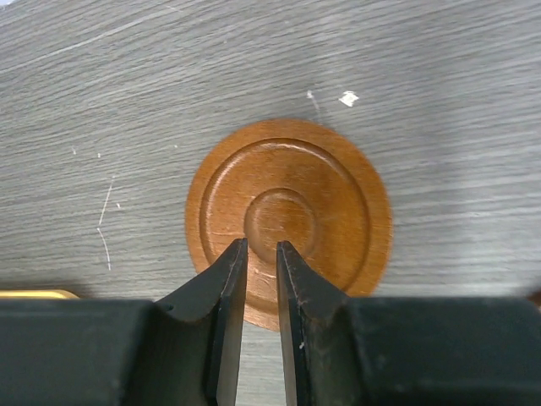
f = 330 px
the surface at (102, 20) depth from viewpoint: 20.1cm.
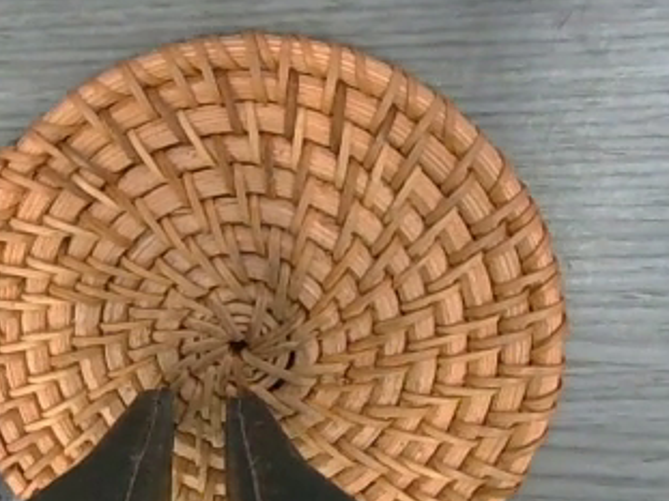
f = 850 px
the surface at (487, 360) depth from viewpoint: 14.4cm.
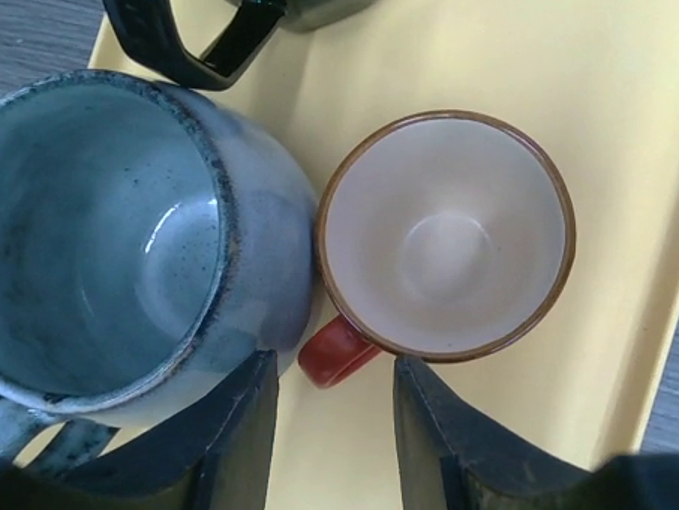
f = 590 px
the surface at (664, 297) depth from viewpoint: 17.9cm.
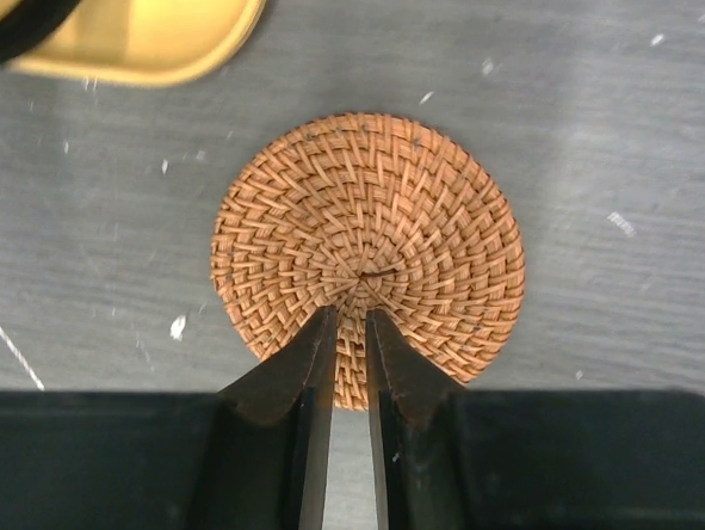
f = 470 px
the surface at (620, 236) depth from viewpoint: 13.9cm.
